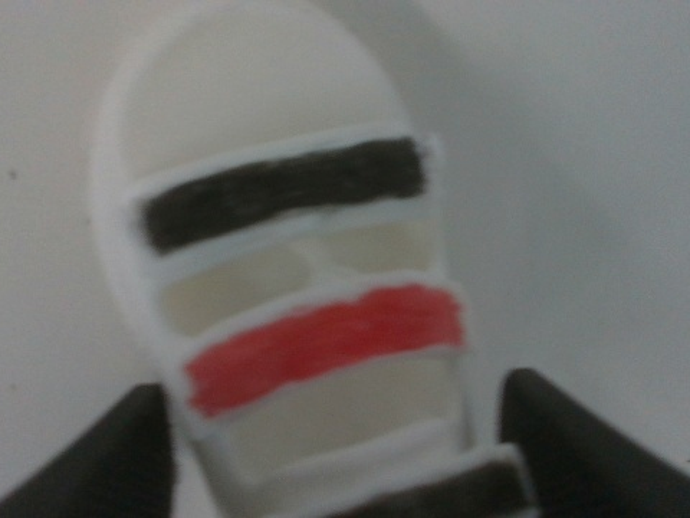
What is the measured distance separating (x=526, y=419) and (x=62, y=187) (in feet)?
0.280

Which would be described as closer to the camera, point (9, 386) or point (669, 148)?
point (9, 386)

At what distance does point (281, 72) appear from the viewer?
0.101m

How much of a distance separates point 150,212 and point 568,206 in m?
0.090

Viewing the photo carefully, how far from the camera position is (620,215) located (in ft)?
0.478

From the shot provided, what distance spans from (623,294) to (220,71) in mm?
103

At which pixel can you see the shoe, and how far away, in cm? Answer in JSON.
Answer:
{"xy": [295, 274], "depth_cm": 9.6}

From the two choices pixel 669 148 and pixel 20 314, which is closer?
pixel 20 314

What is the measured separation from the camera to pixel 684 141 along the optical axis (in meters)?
0.148

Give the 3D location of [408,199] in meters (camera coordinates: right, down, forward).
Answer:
(0.010, -0.009, 0.099)

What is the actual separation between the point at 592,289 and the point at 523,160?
0.035 meters

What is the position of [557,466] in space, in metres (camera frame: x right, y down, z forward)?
(0.031, 0.030, 0.096)

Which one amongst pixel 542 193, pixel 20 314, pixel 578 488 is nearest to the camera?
pixel 578 488

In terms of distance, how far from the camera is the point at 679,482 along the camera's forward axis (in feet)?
0.265

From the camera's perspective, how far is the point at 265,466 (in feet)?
0.311

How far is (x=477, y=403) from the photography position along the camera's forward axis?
0.465 feet

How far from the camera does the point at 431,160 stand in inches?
5.01

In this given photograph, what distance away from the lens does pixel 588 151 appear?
140 millimetres
